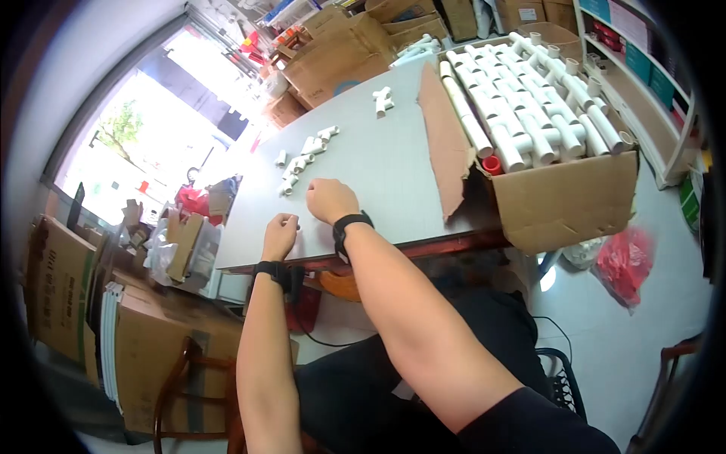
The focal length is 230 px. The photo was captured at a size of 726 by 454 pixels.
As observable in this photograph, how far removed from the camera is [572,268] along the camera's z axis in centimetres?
62.4

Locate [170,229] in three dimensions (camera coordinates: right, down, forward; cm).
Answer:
(-97.3, 1.2, 87.4)

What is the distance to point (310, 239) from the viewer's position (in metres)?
0.52

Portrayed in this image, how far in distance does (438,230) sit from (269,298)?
279mm

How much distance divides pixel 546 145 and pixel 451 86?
21.2 cm

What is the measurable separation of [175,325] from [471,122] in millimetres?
1118

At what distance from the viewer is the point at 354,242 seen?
1.006 feet

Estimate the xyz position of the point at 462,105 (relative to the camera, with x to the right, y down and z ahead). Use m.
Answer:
(0.158, -0.197, 0.314)

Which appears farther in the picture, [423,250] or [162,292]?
[162,292]

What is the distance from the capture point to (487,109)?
0.918 ft

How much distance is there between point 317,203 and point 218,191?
1195 millimetres

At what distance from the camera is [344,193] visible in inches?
15.78

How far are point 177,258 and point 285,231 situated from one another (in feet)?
2.58

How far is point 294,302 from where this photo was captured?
399 mm

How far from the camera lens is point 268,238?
1.323 feet

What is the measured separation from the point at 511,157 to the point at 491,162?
38 millimetres

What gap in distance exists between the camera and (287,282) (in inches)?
15.09

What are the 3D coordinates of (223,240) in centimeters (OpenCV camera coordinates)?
(-59.9, 5.7, 86.7)

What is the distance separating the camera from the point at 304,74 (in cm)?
131.1
